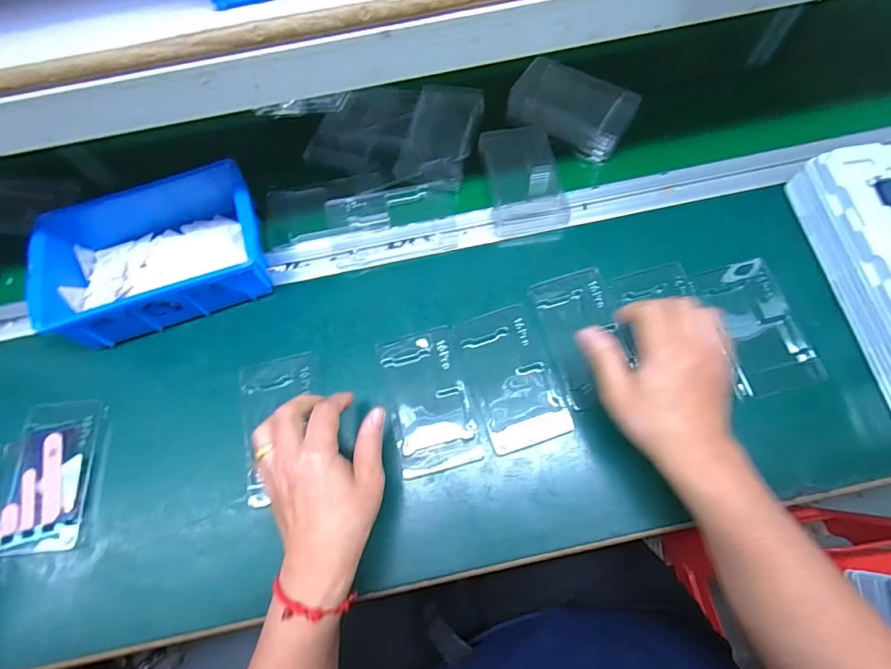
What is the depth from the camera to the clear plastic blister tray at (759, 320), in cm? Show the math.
Opposite edges: (734, 263), (783, 392)
Real size parallel to the image plane ≈ 13.0 cm
Apparent size = √((783 - 734)² + (392 - 263)²) = 138 px
Focal length ≈ 450 px
Depth = focal length · real size / apparent size = 450 · 13.0 / 138 = 42.4 cm
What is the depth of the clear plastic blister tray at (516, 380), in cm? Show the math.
Opposite edges: (486, 313), (536, 445)
Real size parallel to the image plane ≈ 13.0 cm
Apparent size = √((536 - 486)² + (445 - 313)²) = 141 px
Depth = focal length · real size / apparent size = 450 · 13.0 / 141 = 41.5 cm
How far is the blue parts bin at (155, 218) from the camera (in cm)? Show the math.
Opposite edges: (26, 299), (259, 228)
Real size parallel to the image plane ≈ 24.2 cm
Apparent size = √((259 - 26)² + (299 - 228)²) = 244 px
Depth = focal length · real size / apparent size = 450 · 24.2 / 244 = 44.6 cm
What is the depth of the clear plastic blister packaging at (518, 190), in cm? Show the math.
Opposite edges: (512, 127), (534, 234)
Real size parallel to the image plane ≈ 11.8 cm
Apparent size = √((534 - 512)² + (234 - 127)²) = 109 px
Depth = focal length · real size / apparent size = 450 · 11.8 / 109 = 48.7 cm
